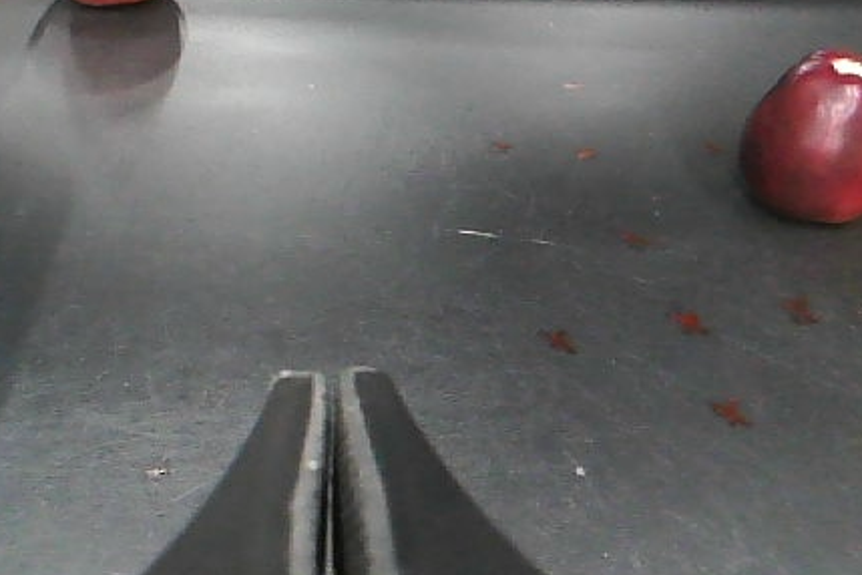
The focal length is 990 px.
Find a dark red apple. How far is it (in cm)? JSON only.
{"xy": [824, 147], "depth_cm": 48.9}
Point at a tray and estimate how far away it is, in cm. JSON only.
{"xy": [418, 93], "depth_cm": 62.7}
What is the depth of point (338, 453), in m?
0.100
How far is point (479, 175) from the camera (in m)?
0.554
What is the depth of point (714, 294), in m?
0.479
